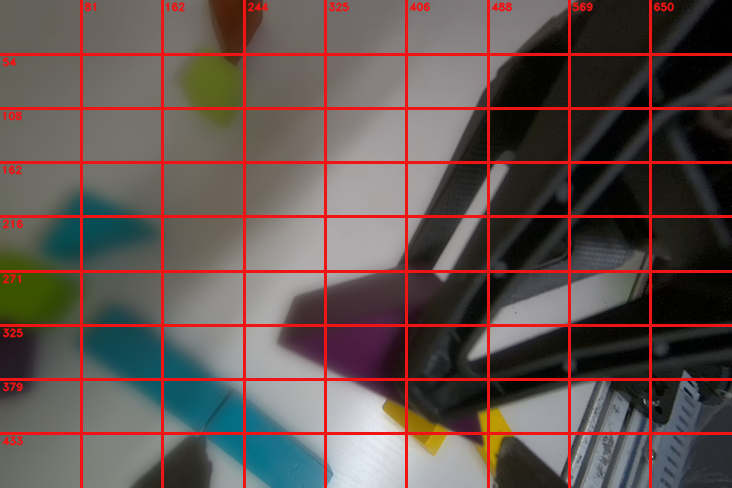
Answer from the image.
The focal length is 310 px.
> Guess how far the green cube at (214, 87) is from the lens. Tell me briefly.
8.5 inches.
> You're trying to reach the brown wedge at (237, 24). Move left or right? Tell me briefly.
My answer: left.
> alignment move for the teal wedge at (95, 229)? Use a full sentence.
The move is 6.1 inches to the left and 1.1 inches up.
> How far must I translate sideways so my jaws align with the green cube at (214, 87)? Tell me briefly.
3.8 inches to the left or so.
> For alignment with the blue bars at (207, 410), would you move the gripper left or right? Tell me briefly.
Easy: left.
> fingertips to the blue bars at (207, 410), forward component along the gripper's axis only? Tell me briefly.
It's 3.3 inches.
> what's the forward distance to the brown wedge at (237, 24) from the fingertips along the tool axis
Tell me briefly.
Something like 8.7 inches.
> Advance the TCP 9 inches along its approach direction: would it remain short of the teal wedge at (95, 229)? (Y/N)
N
